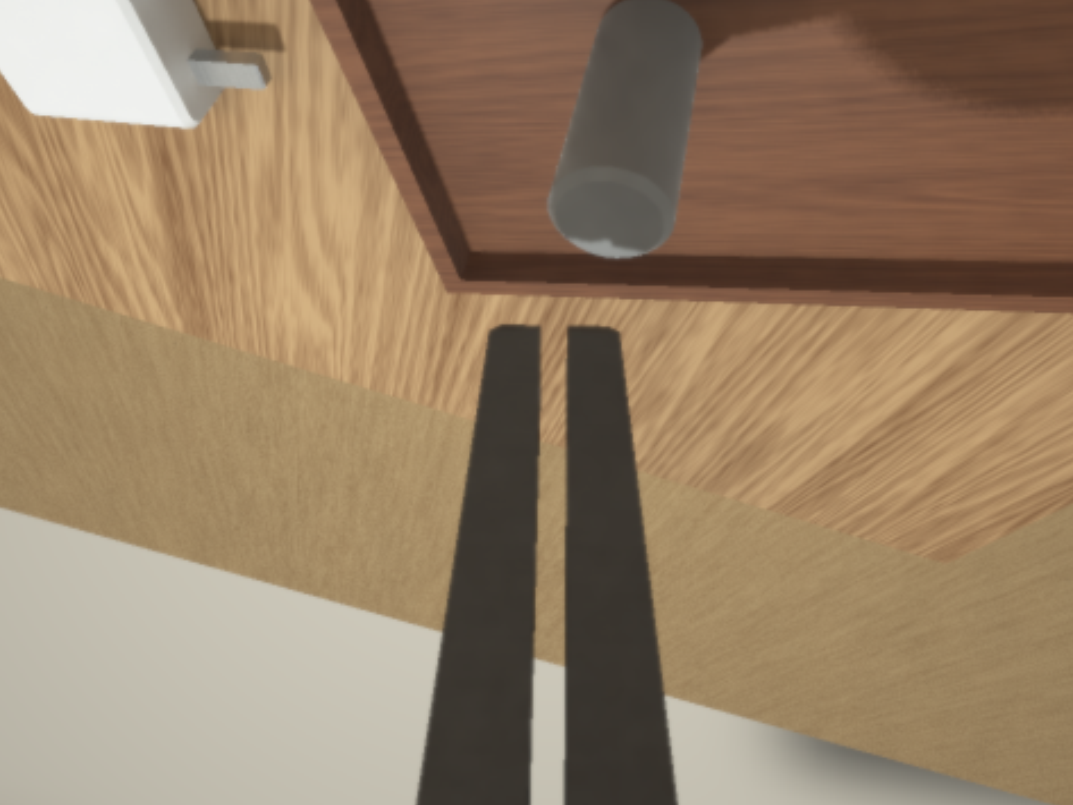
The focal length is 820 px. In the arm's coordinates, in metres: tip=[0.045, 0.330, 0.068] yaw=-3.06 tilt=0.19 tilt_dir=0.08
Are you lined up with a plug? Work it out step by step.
Plug: at (85, 5)
Going straight down, the gripper lands at: (581, 233)
Offset right in the picture ≈ -0.100 m
Offset up in the picture ≈ 0.006 m
Picture right, in the arm's axes = (cos(yaw), sin(yaw)) = (cos(-3.06), sin(-3.06)) = (-0.997, -0.082)
Picture up, in the arm's axes = (-sin(yaw), cos(yaw)) = (0.082, -0.997)
Move = offset right × picture right + offset up × picture up = -0.100 × (-0.997, -0.082) + 0.006 × (0.082, -0.997) = (0.100, 0.002) m
New position = tip + move = (0.045, 0.330) + (0.100, 0.002) = (0.145, 0.332) m
Length of the move = √(0.100² + 0.002²) = 0.100 m
Lined up (within 0.02 m)? 0.100 ≥ 0.02, so no
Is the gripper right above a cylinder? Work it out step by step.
Cylinder: at (629, 132)
Going straight down, the gripper lands at: (581, 233)
Offset right in the picture ≈ 0.005 m
Offset up in the picture ≈ 0.014 m
Picture right, in the arm's axes = (cos(yaw), sin(yaw)) = (cos(-3.06), sin(-3.06)) = (-0.997, -0.082)
Picture up, in the arm's axes = (-sin(yaw), cos(yaw)) = (0.082, -0.997)
Move = offset right × picture right + offset up × picture up = 0.005 × (-0.997, -0.082) + 0.014 × (0.082, -0.997) = (-0.004, -0.014) m
New position = tip + move = (0.045, 0.330) + (-0.004, -0.014) = (0.041, 0.316) m
Length of the move = √((-0.004)² + (-0.014)²) = 0.015 m
Lined up (within 0.02 m)? 0.015 < 0.02, so yes
